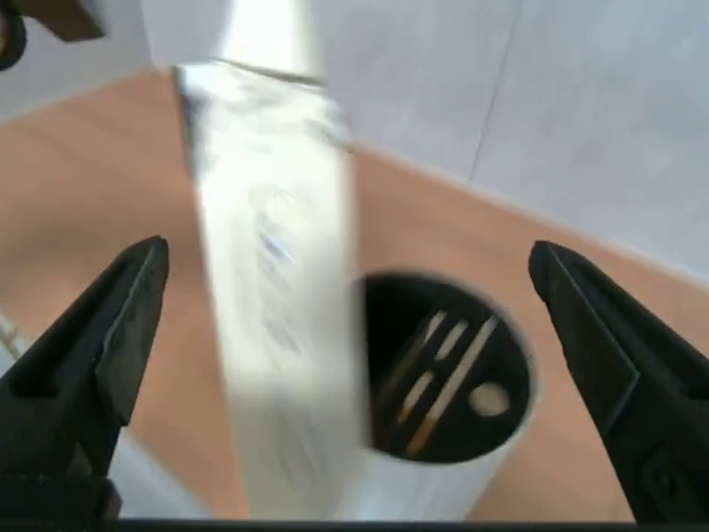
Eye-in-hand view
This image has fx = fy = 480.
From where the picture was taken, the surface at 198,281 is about 57.3 centimeters away.
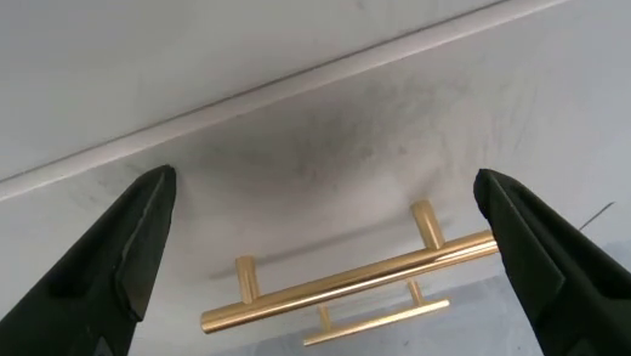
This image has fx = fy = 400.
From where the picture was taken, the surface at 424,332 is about 55.3 centimeters away.
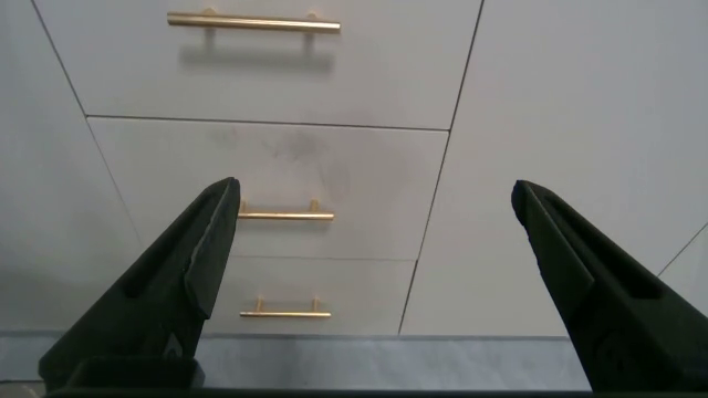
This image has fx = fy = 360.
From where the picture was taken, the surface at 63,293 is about 58.1 centimeters away.
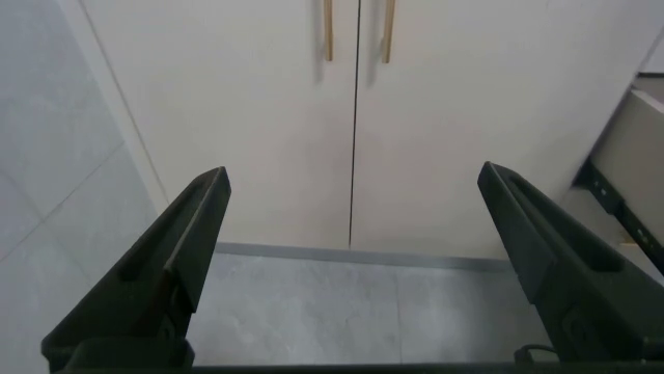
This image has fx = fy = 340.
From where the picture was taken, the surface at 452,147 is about 56.8 centimeters away.
